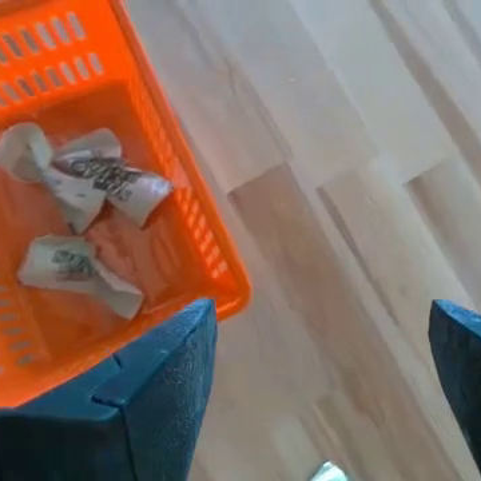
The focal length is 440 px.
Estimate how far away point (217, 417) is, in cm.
21.9
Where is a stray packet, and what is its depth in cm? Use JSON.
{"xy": [62, 266], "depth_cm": 20.9}
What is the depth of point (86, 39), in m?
0.200
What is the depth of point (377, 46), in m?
0.261
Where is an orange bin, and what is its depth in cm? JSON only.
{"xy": [18, 60], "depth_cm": 19.4}
